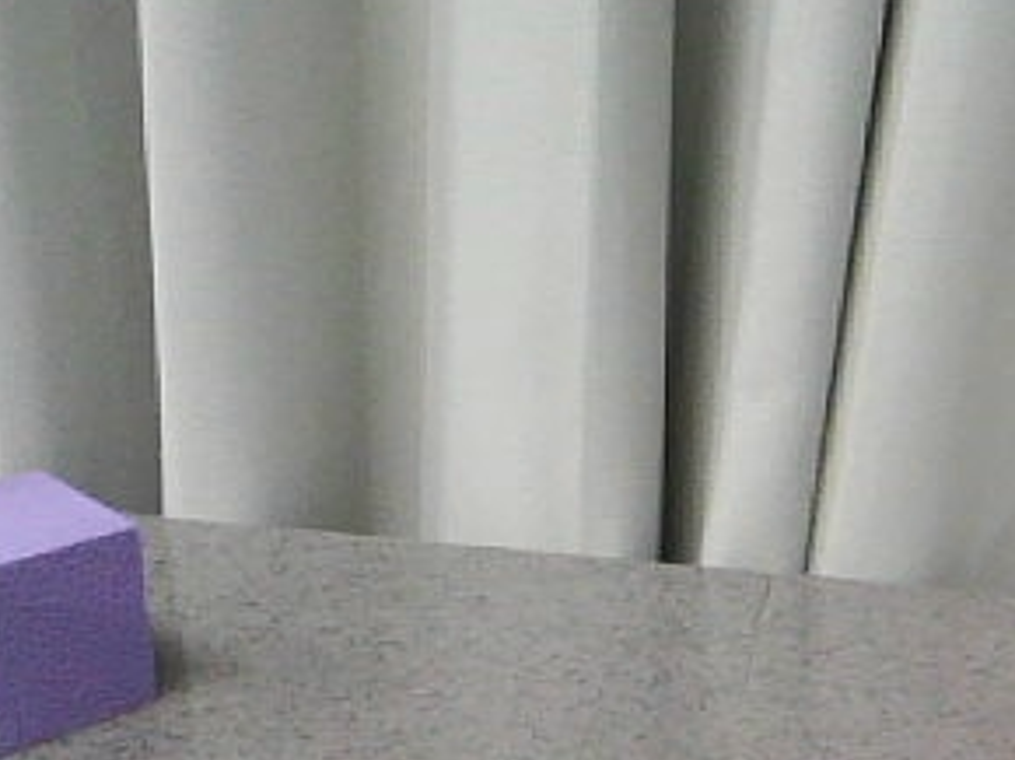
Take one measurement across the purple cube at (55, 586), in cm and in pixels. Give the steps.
Actual span ≈ 8.1 cm
Opposite edges: (37, 475), (79, 727)
Apparent span = √((79 - 37)² + (727 - 475)²) = 255 px
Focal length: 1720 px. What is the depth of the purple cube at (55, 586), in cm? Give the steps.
Distance from the camera = focal length × actual span / apparent span = 1720 × 8.1 / 255 = 54.6 cm
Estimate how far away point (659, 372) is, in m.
0.64
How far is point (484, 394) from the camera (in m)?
0.66
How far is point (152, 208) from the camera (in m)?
0.64
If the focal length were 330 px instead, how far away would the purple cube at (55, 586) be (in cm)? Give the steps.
Distance from the camera = focal length × actual span / apparent span = 330 × 8.1 / 255 = 10.5 cm
